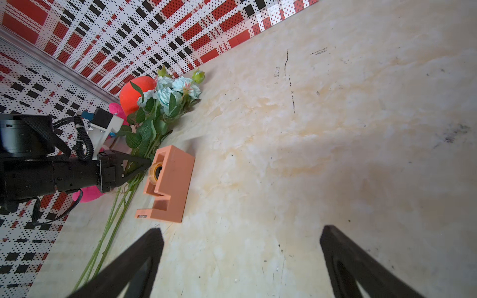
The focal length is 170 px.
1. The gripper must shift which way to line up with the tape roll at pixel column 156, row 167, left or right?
Left, no doubt.
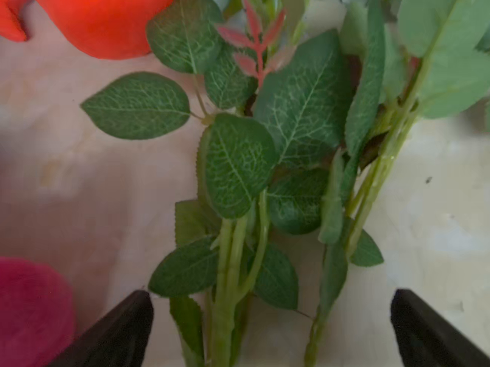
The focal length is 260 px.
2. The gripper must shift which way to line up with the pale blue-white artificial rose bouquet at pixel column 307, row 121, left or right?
Right, no doubt.
